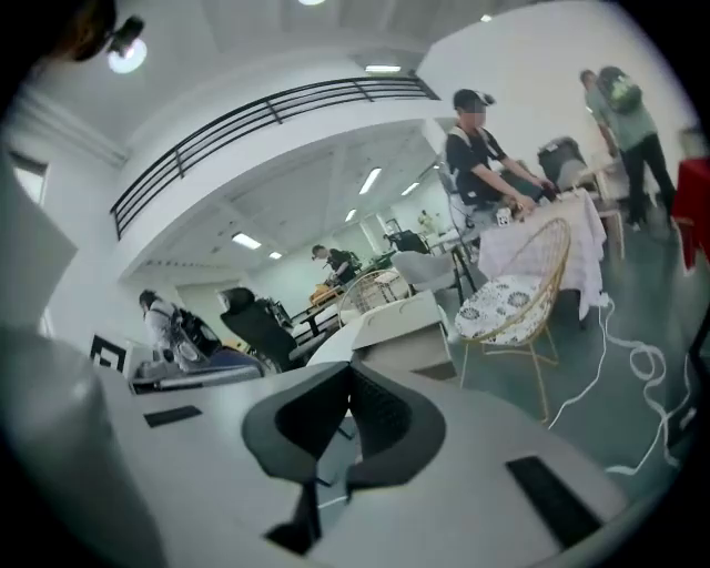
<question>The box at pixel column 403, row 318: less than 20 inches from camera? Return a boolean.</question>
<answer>True</answer>
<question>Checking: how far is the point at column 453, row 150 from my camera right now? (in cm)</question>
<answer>96.4 centimetres.</answer>
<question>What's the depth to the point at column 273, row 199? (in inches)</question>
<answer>111.6 inches.</answer>
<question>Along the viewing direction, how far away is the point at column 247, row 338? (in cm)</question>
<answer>86.3 centimetres.</answer>
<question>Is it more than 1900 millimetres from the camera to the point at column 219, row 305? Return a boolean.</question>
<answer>True</answer>
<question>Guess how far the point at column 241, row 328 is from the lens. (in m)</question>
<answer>0.867 metres.</answer>
